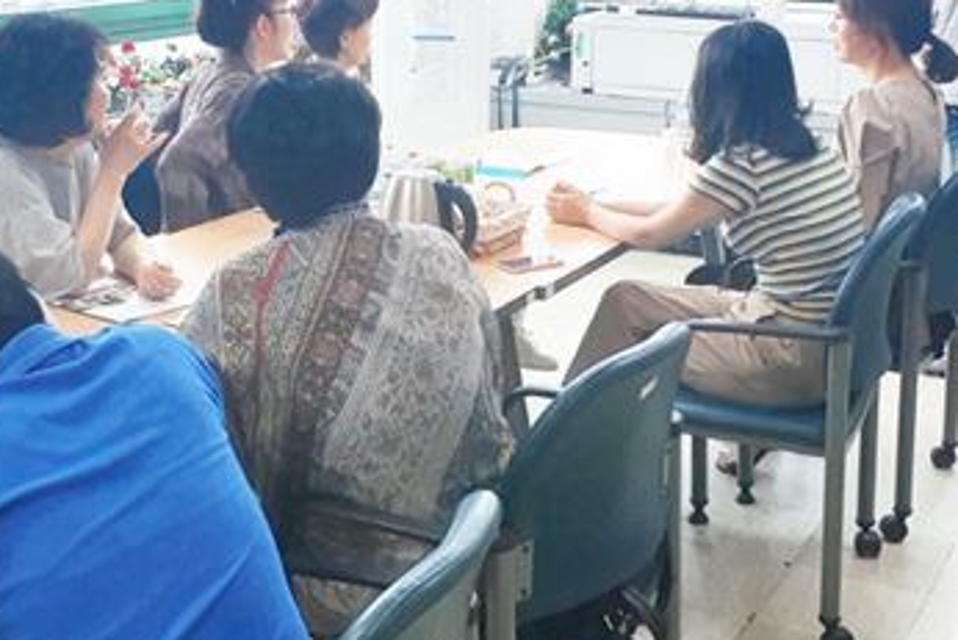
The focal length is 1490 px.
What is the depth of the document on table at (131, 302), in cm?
251.4
